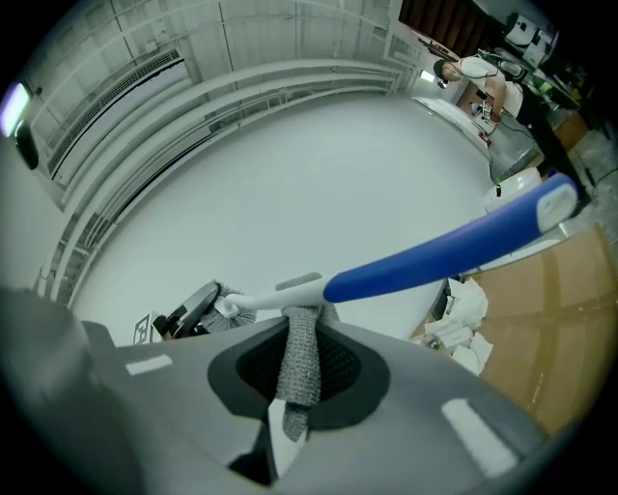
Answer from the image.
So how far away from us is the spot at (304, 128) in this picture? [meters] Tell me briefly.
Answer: It's roughly 1.072 m from the lens.
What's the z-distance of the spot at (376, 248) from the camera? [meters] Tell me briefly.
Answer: 0.693 m.
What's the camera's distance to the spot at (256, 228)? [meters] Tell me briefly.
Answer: 0.728 m, roughly.
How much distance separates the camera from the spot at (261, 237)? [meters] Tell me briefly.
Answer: Approximately 0.710 m.
